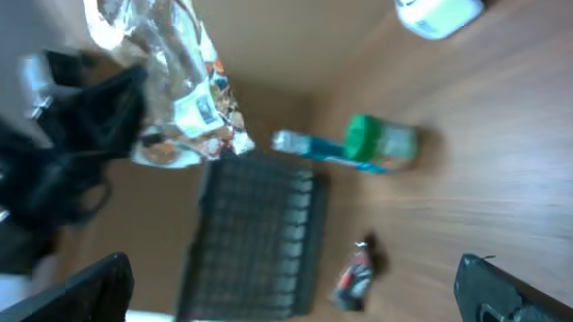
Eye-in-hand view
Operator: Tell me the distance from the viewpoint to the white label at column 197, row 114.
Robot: Roughly 297 mm from the viewpoint.
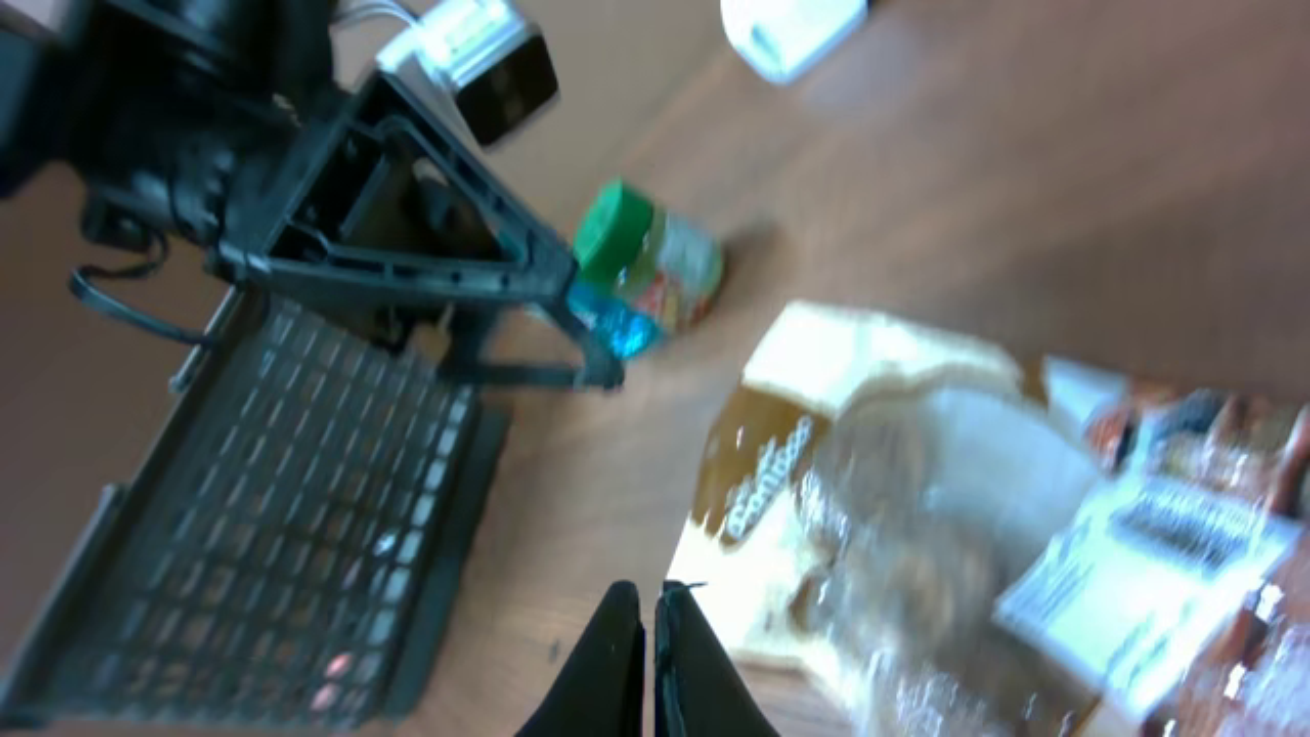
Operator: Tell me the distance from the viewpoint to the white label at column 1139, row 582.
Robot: Roughly 145 mm from the viewpoint.
